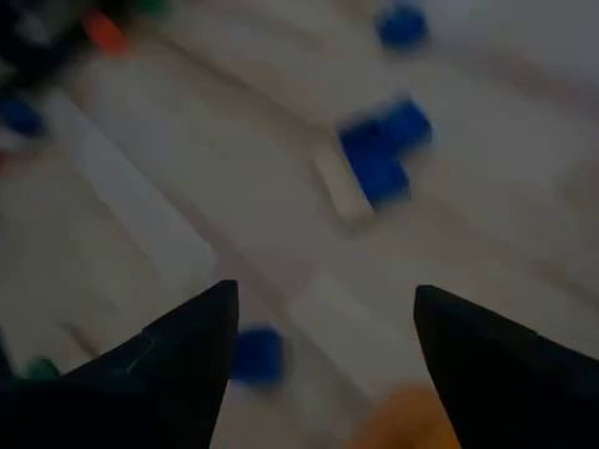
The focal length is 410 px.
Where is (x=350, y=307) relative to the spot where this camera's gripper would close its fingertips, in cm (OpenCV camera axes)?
(2.6, 3.8, 16.8)

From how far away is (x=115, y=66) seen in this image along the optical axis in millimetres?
513

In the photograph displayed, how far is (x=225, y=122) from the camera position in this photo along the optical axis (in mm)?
400

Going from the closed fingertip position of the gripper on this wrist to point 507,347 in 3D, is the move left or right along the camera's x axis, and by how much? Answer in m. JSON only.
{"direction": "right", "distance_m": 0.027}

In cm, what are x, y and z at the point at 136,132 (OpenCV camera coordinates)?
(-17.7, -10.0, 43.7)

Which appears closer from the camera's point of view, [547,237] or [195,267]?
[547,237]

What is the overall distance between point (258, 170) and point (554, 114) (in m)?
0.23

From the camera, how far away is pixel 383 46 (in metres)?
0.38

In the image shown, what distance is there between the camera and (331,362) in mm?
265

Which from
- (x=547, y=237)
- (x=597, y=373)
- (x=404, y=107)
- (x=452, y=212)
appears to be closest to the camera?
(x=597, y=373)

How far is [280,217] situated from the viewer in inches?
12.95

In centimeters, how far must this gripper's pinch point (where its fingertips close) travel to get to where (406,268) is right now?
18.1

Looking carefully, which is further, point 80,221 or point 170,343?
point 80,221

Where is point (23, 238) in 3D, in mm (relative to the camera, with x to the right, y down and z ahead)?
(-291, 15, 419)

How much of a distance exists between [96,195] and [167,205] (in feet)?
0.31

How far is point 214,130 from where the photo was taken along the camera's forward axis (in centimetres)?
40.1

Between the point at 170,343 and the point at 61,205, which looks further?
the point at 61,205

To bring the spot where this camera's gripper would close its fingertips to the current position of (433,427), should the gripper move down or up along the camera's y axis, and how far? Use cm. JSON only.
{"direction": "down", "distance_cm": 9.5}

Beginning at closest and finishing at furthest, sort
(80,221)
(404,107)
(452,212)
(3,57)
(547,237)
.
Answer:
(547,237), (452,212), (404,107), (80,221), (3,57)

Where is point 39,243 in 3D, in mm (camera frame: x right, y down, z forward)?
(-266, 20, 407)

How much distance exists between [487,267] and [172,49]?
0.43m

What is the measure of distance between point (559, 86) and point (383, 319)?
22.0 cm

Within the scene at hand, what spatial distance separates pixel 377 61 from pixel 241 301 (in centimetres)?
24.8

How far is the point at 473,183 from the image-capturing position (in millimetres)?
291

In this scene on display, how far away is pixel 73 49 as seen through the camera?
554 millimetres

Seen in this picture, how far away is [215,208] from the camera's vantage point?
0.35 m

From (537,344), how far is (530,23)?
363 millimetres
